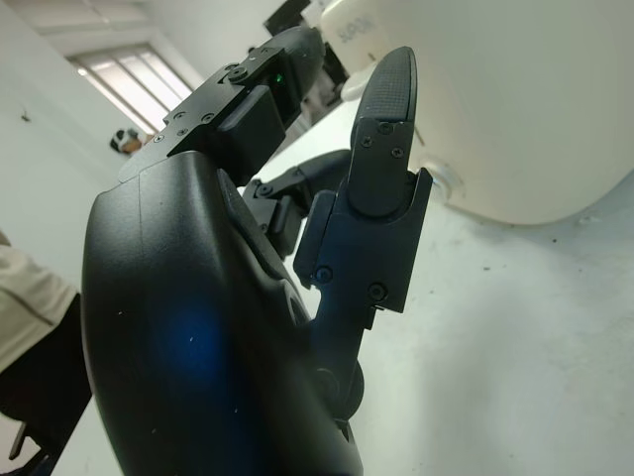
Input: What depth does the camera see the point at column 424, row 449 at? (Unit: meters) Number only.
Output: 0.113
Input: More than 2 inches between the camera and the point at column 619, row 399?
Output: Yes
